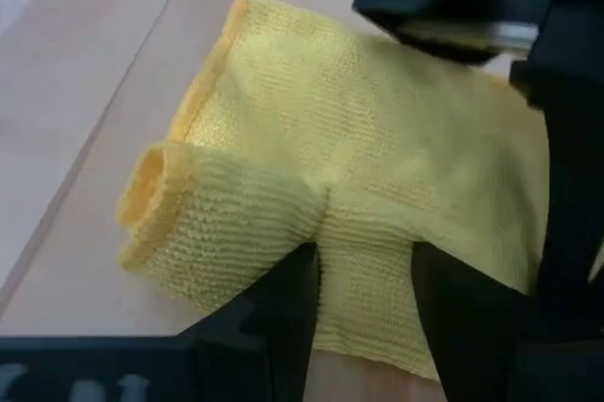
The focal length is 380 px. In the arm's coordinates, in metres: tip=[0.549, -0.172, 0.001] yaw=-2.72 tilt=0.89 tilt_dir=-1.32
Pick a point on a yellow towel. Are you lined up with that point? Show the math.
Yellow towel: pixel (362, 232)
Where the gripper would land if it went straight down: (361, 260)
Error right in the image: about -0.002 m
Error up in the image: about 0.005 m
Image right, in the arm's axes = (cos(yaw), sin(yaw)) = (cos(-2.72), sin(-2.72)) = (-0.912, -0.409)
Image up, in the arm's axes = (-sin(yaw), cos(yaw)) = (0.409, -0.912)
Move = error right * image right + error up * image up = -0.002 * (-0.912, -0.409) + 0.005 * (0.409, -0.912) = (0.004, -0.004) m
New position = tip + move = (0.549, -0.172) + (0.004, -0.004) = (0.553, -0.176) m
Length of the move = sqrt(0.004^2 + (-0.004)^2) = 0.006 m
Lined up (within 0.02 m)? 0.006 < 0.02, so yes
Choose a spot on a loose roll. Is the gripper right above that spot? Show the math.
Loose roll: pixel (181, 209)
Where the gripper would land if it went straight down: (361, 260)
Error right in the image: about -0.048 m
Error up in the image: about 0.002 m
Image right, in the arm's axes = (cos(yaw), sin(yaw)) = (cos(-2.72), sin(-2.72)) = (-0.912, -0.409)
Image up, in the arm's axes = (-sin(yaw), cos(yaw)) = (0.409, -0.912)
Move = error right * image right + error up * image up = -0.048 * (-0.912, -0.409) + 0.002 * (0.409, -0.912) = (0.045, 0.018) m
New position = tip + move = (0.549, -0.172) + (0.045, 0.018) = (0.594, -0.154) m
Length of the move = sqrt(0.045^2 + 0.018^2) = 0.048 m
Lined up (within 0.02 m)? 0.048 >= 0.02, so no
